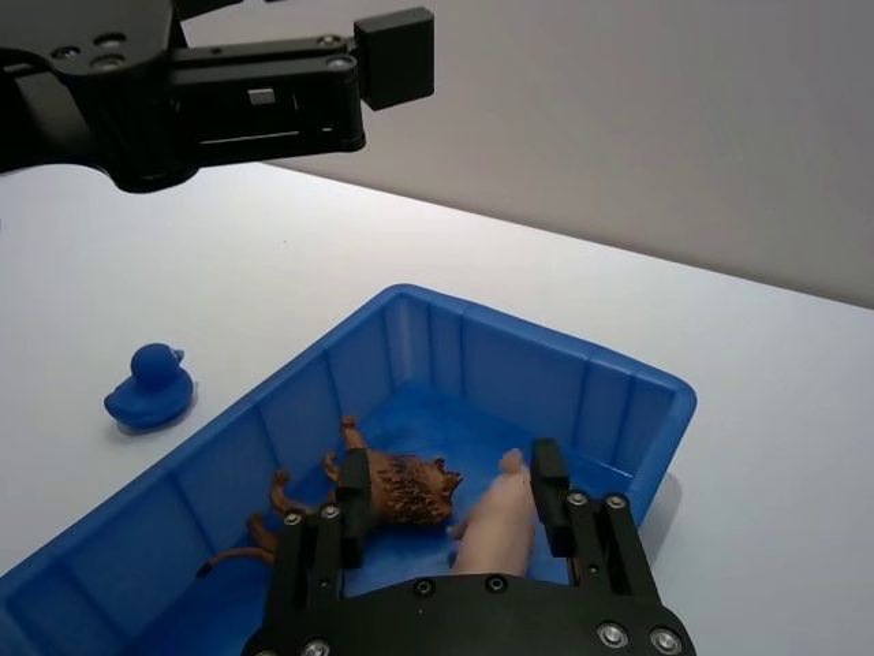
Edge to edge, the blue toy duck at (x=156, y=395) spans 4 centimeters.
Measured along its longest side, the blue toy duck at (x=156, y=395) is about 6 centimeters.
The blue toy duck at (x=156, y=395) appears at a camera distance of 34 centimeters.
